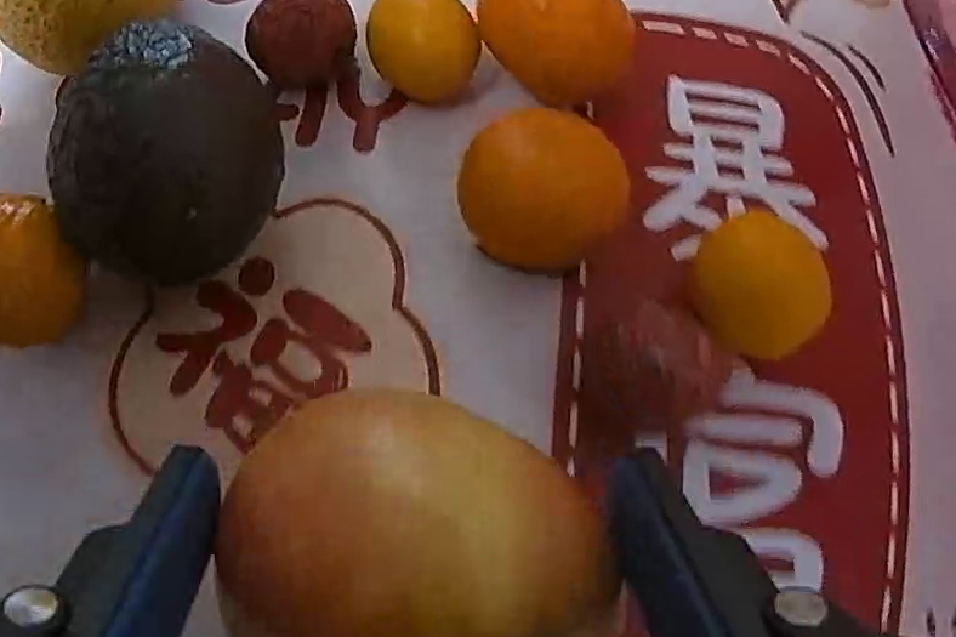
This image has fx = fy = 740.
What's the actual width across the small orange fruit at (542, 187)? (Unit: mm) Maybe 38 mm.
